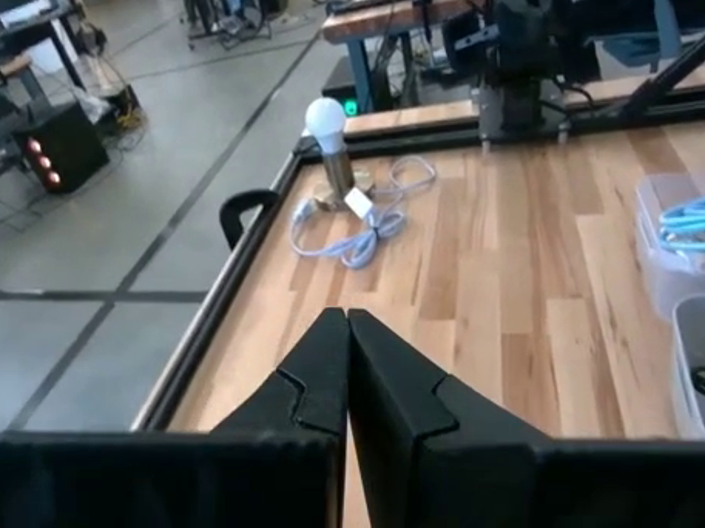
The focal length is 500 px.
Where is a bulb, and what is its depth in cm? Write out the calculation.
Location: (324, 111)
Opposite edges: (326, 98), (326, 153)
Apparent size = 153 - 98 = 55 px
Real size ~ 7.8 cm
Depth = focal length * real size / apparent size = 500 * 7.8 / 55 = 70.9 cm
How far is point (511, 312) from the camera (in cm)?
51.1
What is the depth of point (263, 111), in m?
3.907
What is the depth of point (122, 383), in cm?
191.4
